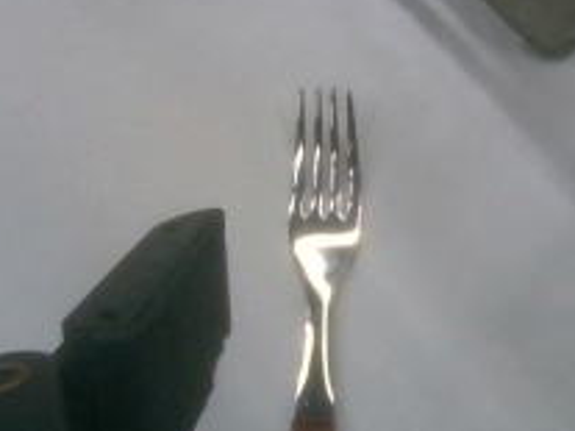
Query: I need to know if the fork at pixel (323,248) is closer than 13 centimeters to the camera.
Result: No
Query: Give me the direct distance from the fork at pixel (323,248) to the surface at (231,126).
Result: Roughly 5.6 centimeters.
Query: How far away from the viewer does the surface at (231,126) sit?
Result: Looks like 22.2 centimeters.
